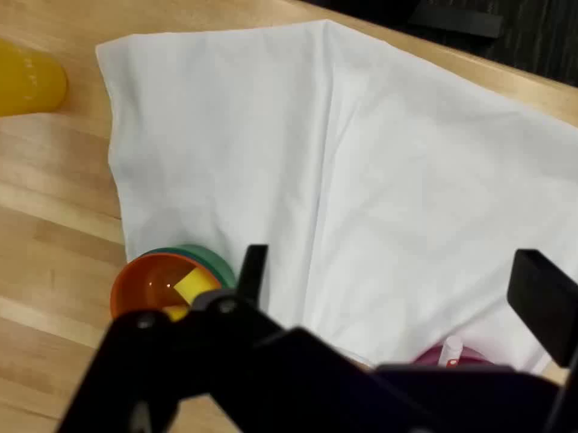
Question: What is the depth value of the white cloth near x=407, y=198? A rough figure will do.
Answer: Maybe 43 cm.

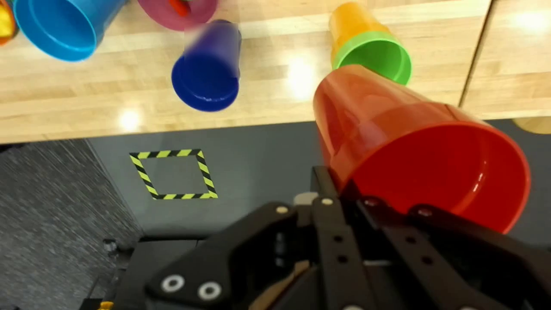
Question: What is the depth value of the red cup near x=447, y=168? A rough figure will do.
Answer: Maybe 19 cm.

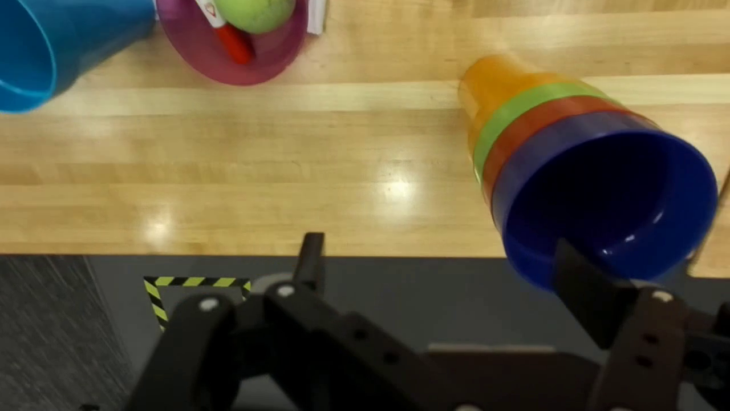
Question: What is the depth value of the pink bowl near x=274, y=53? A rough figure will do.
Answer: Maybe 37 cm.

